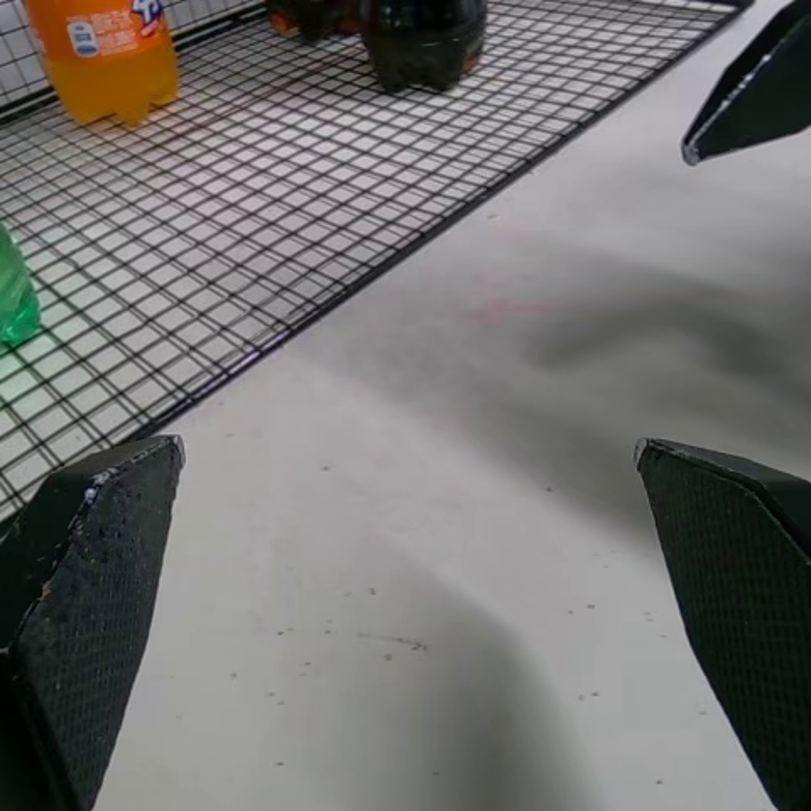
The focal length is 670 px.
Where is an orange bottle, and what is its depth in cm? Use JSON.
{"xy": [107, 51], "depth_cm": 30.9}
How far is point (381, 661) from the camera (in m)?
0.13
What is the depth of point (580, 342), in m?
0.19
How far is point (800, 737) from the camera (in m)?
0.07
